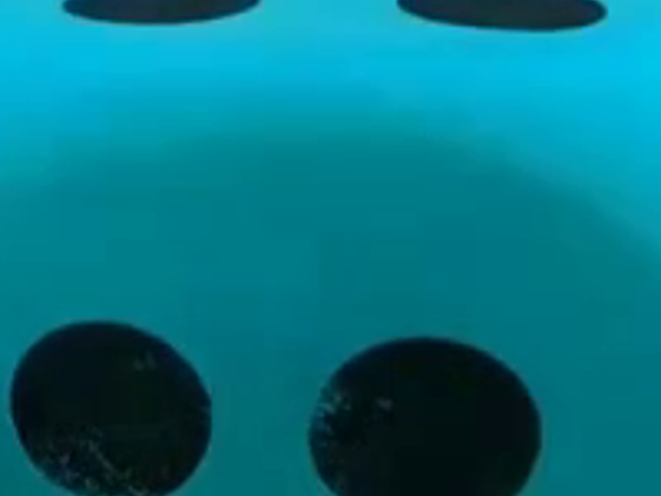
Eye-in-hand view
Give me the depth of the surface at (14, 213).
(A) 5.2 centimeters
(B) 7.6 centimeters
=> B
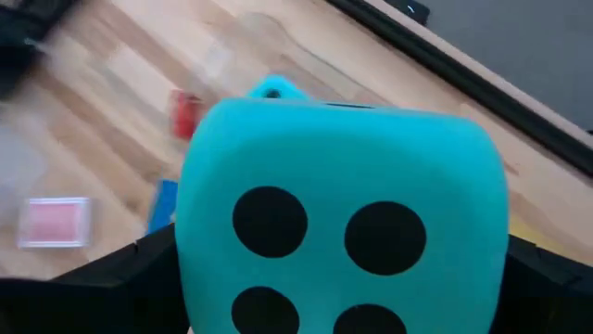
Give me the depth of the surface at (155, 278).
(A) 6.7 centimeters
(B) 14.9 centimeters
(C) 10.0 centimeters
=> A
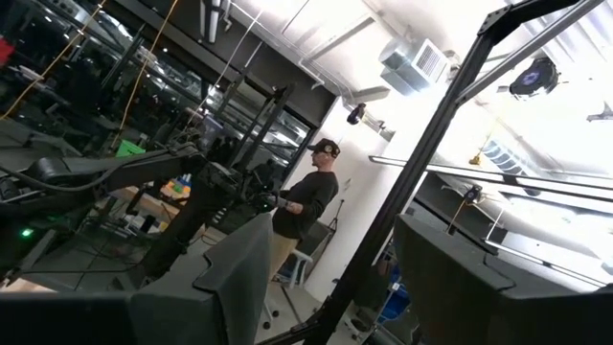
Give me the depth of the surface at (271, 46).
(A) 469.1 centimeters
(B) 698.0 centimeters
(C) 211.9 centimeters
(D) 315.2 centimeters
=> A
